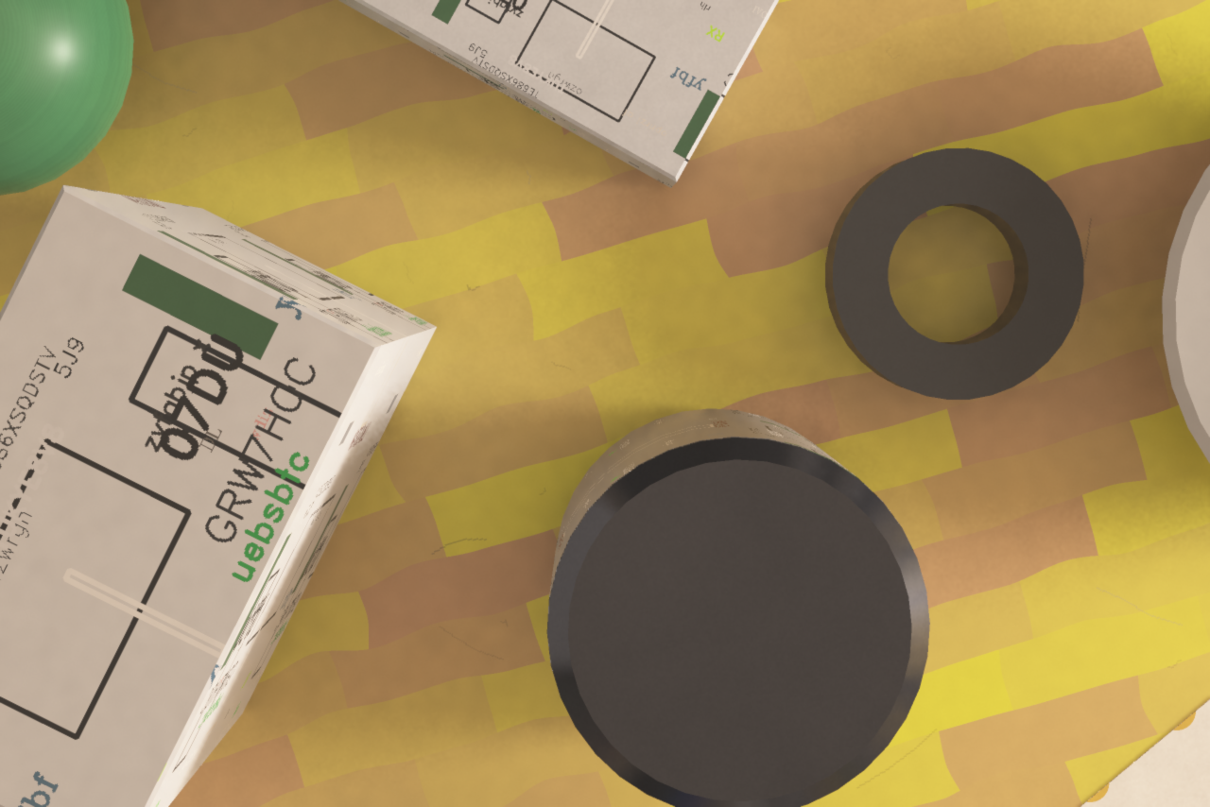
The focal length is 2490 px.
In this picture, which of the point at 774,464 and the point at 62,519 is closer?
the point at 62,519

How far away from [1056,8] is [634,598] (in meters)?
0.194

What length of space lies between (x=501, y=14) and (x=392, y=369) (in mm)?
91

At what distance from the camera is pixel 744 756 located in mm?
479

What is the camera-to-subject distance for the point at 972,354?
56.6 cm

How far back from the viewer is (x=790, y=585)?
477 millimetres

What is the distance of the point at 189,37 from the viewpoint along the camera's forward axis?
58.1cm

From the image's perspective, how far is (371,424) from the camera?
52.2 cm

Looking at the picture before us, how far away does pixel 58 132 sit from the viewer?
20.95 inches

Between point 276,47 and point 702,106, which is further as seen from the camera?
point 276,47

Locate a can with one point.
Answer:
(734, 614)

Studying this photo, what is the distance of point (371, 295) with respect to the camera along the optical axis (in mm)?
577

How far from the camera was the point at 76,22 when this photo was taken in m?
0.526

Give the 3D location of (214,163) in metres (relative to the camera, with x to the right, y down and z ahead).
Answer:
(-0.091, -0.056, 0.582)

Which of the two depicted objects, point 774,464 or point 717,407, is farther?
point 717,407

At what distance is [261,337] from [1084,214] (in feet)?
0.764

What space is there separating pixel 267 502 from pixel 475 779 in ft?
0.579

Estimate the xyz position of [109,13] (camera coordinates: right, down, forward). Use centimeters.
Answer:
(-10.7, -8.4, 53.6)
